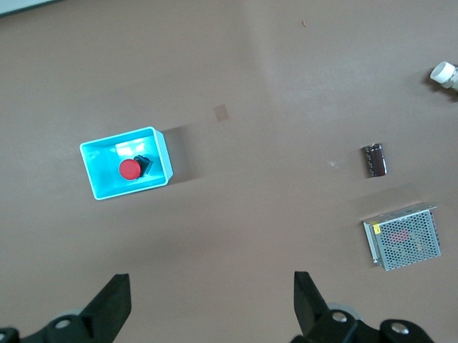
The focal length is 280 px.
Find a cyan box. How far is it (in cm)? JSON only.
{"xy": [162, 153], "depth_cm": 51.4}
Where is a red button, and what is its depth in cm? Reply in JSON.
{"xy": [129, 169], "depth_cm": 49.3}
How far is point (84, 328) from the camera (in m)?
0.10
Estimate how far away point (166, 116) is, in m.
0.56
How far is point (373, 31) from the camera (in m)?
0.52
